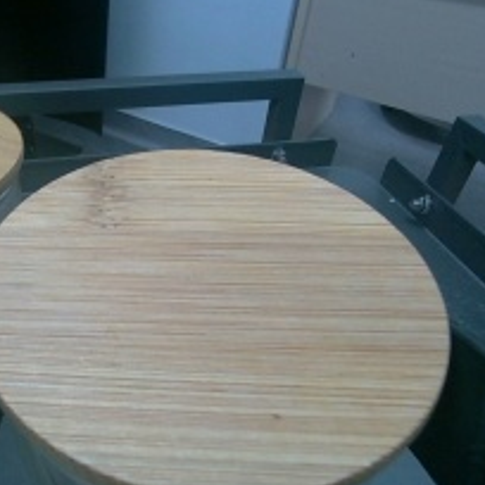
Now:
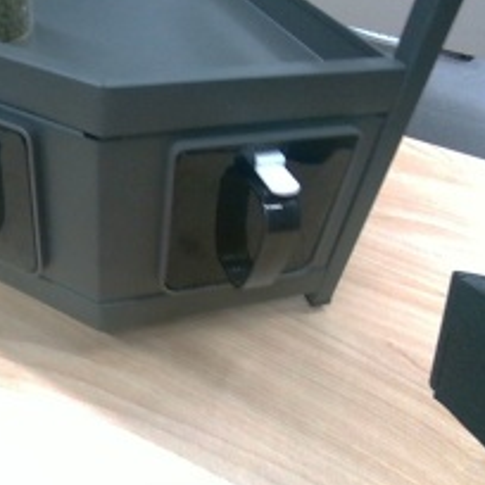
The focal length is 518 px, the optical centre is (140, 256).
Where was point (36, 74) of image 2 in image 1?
out of view
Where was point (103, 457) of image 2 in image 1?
out of view
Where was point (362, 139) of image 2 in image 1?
out of view
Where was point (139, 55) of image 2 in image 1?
out of view
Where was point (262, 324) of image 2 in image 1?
out of view
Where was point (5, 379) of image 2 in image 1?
out of view
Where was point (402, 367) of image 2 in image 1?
out of view
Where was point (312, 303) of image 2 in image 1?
out of view
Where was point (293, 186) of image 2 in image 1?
out of view
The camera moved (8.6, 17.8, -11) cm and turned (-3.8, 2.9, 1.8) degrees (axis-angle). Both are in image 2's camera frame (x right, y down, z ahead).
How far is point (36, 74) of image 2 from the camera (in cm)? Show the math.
In image 1: out of view, so can't triangulate
Depth by eye ≈ 17.9 cm
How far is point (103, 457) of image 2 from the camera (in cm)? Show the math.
In image 1: out of view, so can't triangulate
Depth by eye ≈ 22.8 cm
